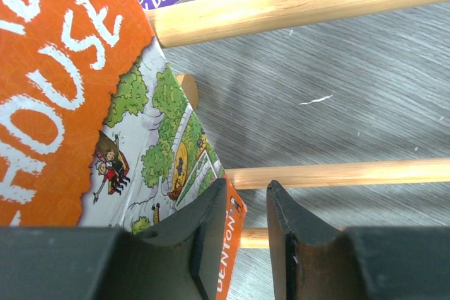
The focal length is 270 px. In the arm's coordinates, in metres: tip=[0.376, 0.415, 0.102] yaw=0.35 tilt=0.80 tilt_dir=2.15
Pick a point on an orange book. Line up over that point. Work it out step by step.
Orange book: at (103, 161)
Spot straight below the gripper: (262, 170)
Error right in the picture ≈ -0.029 m
Error up in the picture ≈ 0.021 m
Picture right, in the arm's axes = (cos(yaw), sin(yaw)) = (cos(0.35), sin(0.35)) = (0.939, 0.343)
Picture up, in the arm's axes = (-sin(yaw), cos(yaw)) = (-0.343, 0.939)
Move = error right × picture right + error up × picture up = -0.029 × (0.939, 0.343) + 0.021 × (-0.343, 0.939) = (-0.034, 0.010) m
Target = tip + move = (0.376, 0.415) + (-0.034, 0.010) = (0.342, 0.425) m
Distance to move = √((-0.034)² + 0.010²) = 0.035 m
Lined up already (within 0.02 m)? 0.035 ≥ 0.02, so no
